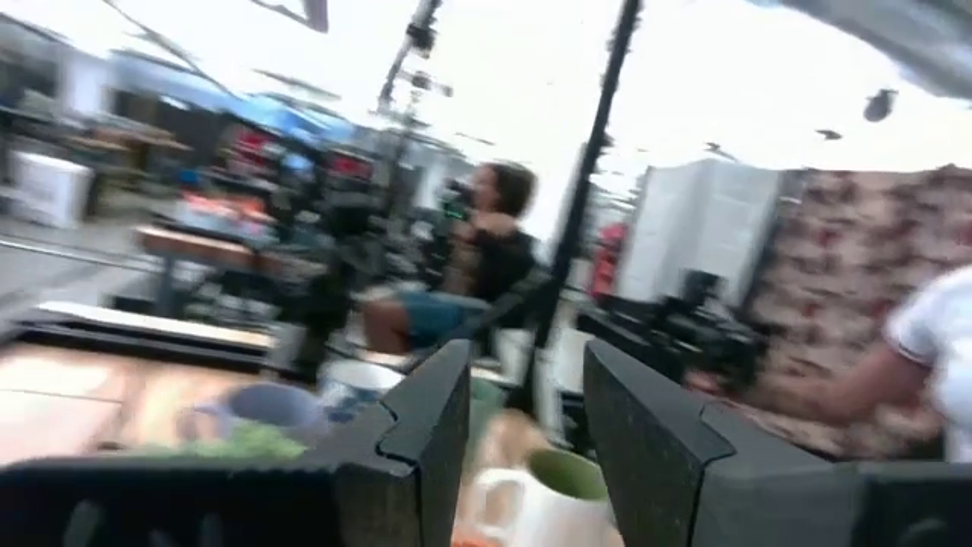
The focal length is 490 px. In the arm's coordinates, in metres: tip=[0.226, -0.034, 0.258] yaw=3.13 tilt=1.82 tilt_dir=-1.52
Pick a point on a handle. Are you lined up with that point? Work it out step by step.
Handle: pixel (494, 477)
Where the gripper would land if it went straight down: below the image
Gap right in the image ≈ 0.038 m
Gap up in the image ≈ 0.329 m
Image right, in the arm's axes = (cos(yaw), sin(yaw)) = (cos(3.13), sin(3.13)) = (-1.000, 0.012)
Image up, in the arm's axes = (-sin(yaw), cos(yaw)) = (-0.012, -1.000)
Move = gap right × image right + gap up × image up = 0.038 × (-1.000, 0.012) + 0.329 × (-0.012, -1.000) = (-0.042, -0.329) m
Goal = tip + move = (0.226, -0.034) + (-0.042, -0.329) = (0.184, -0.363) m
Length of the move = √((-0.042)² + (-0.329)²) = 0.332 m
Lined up (within 0.02 m)? 0.332 ≥ 0.02, so no
